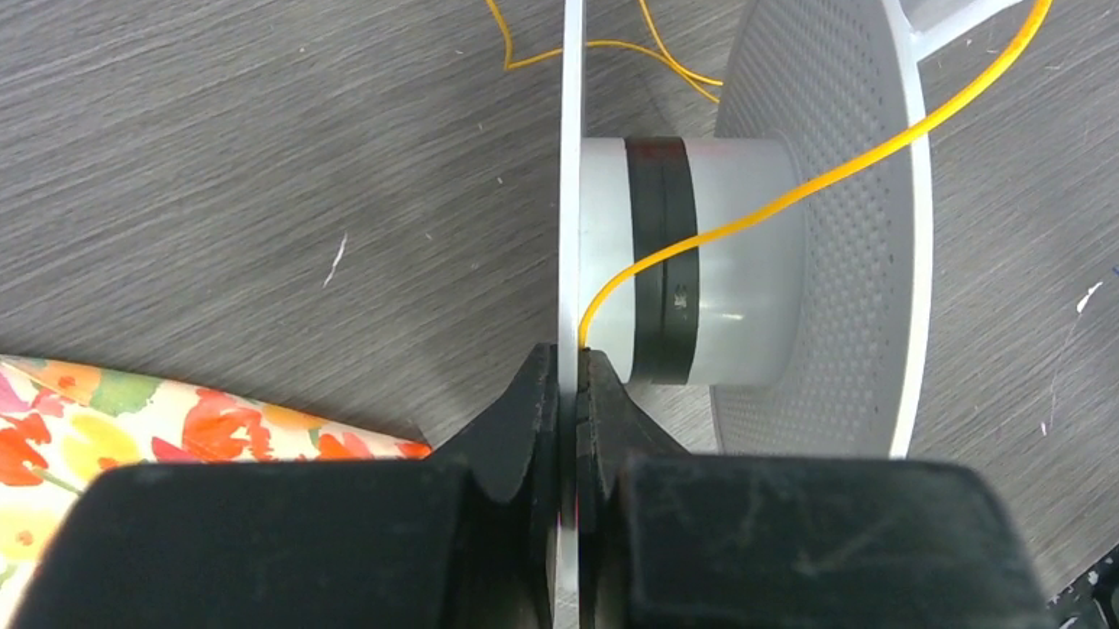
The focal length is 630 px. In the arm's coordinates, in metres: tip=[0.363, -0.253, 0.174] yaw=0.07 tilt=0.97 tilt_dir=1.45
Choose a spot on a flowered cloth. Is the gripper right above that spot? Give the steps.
Flowered cloth: pixel (62, 420)
Going straight down, the gripper lands at: (487, 346)
Offset right in the image ≈ -0.165 m
Offset up in the image ≈ -0.027 m
Image right, in the arm's axes = (cos(yaw), sin(yaw)) = (cos(0.07), sin(0.07)) = (0.998, 0.070)
Image up, in the arm's axes = (-sin(yaw), cos(yaw)) = (-0.070, 0.998)
Move = offset right × image right + offset up × image up = -0.165 × (0.998, 0.070) + (-0.027) × (-0.070, 0.998) = (-0.163, -0.038) m
Target = tip + move = (0.363, -0.253) + (-0.163, -0.038) = (0.200, -0.291) m
Distance to move = √((-0.163)² + (-0.038)²) = 0.167 m
Lined up (within 0.02 m)? 0.167 ≥ 0.02, so no
